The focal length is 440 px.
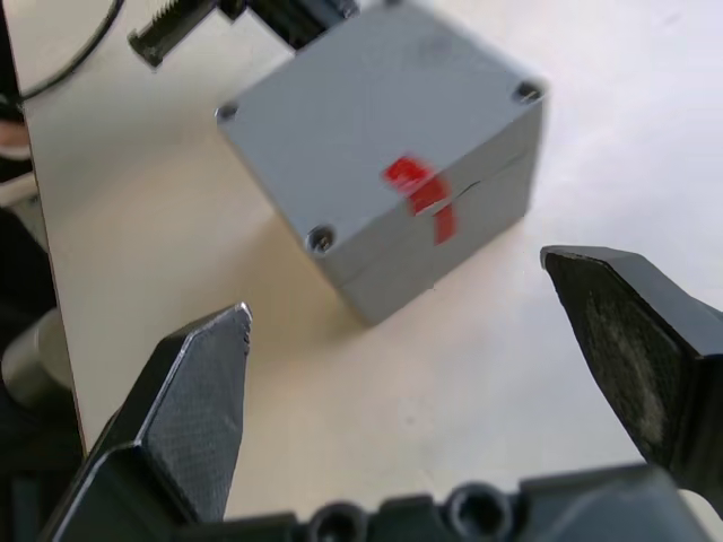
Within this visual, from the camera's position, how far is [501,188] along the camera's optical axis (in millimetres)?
148

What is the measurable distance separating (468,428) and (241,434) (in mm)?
87

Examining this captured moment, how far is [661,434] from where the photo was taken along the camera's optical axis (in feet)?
0.222

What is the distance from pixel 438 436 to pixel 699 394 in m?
0.099

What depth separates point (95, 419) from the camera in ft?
0.631

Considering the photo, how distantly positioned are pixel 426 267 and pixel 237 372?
0.270 feet

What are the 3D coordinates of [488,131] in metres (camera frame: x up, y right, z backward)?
(0.038, 0.035, -0.123)

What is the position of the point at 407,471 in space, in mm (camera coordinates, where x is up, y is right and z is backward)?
(-68, 14, -147)

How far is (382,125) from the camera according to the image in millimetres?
132

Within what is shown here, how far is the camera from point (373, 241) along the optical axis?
0.128m

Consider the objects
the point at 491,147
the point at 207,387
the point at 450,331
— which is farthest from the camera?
the point at 450,331

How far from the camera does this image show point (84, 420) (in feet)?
0.648

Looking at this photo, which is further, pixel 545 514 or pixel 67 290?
pixel 67 290

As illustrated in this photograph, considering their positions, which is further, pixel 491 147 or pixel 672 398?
pixel 491 147

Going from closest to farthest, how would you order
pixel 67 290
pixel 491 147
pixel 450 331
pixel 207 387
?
1. pixel 207 387
2. pixel 491 147
3. pixel 450 331
4. pixel 67 290

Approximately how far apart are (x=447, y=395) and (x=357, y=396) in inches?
1.27

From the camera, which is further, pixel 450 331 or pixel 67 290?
pixel 67 290

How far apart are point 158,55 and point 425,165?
0.457 feet

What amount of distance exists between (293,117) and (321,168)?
25 mm

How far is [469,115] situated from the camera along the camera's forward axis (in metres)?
0.127

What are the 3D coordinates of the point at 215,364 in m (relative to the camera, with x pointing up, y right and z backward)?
(-0.018, -0.028, -0.084)

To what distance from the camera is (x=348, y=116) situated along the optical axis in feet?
0.447

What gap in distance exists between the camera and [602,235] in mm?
164
